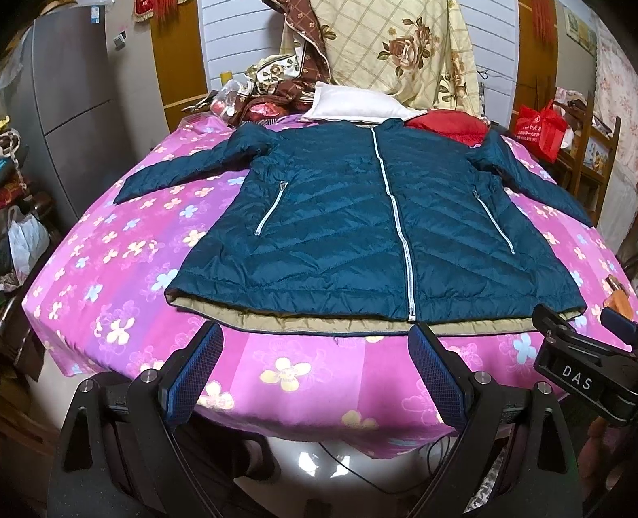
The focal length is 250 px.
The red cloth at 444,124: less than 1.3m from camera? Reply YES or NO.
YES.
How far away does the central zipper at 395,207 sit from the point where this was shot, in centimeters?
About 32.8cm.
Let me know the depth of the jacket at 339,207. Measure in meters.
About 0.333m.
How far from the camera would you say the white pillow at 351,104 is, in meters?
About 0.751m.
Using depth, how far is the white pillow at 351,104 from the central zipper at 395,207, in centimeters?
About 63.5cm.
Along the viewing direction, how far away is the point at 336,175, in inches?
About 16.2in.
